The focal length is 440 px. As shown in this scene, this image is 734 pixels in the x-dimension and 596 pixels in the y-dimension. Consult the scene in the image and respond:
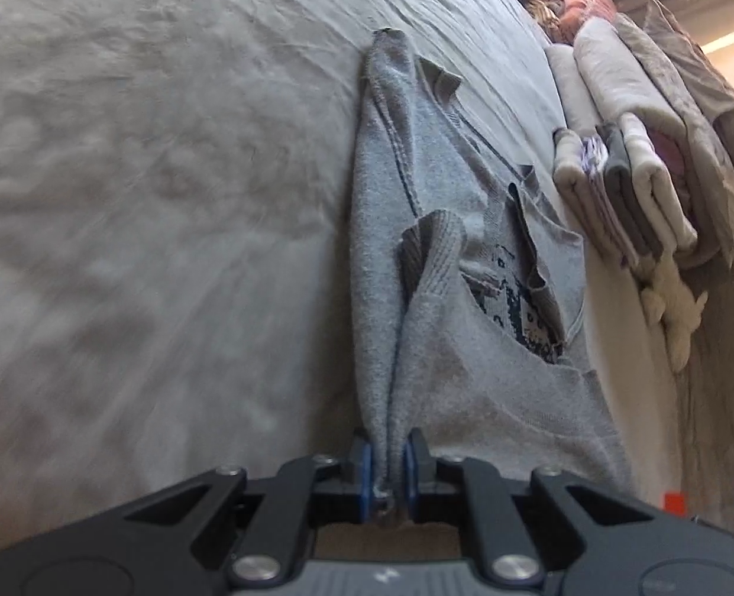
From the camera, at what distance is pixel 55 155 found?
0.132 m

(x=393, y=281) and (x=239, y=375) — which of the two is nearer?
(x=239, y=375)

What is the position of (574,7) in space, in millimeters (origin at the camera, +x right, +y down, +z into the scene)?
(880, -1301, 1471)

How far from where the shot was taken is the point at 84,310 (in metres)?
0.126

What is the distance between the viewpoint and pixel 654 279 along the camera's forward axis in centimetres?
74.8

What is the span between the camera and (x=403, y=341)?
6.55 inches

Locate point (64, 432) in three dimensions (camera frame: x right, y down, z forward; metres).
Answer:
(-0.094, 0.039, 0.108)

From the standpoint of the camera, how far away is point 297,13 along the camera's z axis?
0.275 meters

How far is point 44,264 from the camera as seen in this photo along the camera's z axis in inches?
4.72

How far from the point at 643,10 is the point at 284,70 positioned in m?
2.591

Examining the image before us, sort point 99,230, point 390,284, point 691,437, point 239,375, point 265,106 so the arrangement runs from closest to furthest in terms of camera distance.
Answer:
1. point 99,230
2. point 239,375
3. point 390,284
4. point 265,106
5. point 691,437

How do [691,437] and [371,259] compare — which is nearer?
[371,259]

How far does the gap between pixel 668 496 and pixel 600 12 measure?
187.1cm

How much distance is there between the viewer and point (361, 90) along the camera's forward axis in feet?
0.967

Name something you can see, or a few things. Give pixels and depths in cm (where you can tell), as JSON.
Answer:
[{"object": "wrinkled grey bed", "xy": [125, 154], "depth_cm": 15.5}, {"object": "grey sweater", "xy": [450, 285]}]

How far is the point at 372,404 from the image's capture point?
14.3 centimetres

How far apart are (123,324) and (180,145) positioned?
3.40 inches

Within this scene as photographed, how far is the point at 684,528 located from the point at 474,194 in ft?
0.968
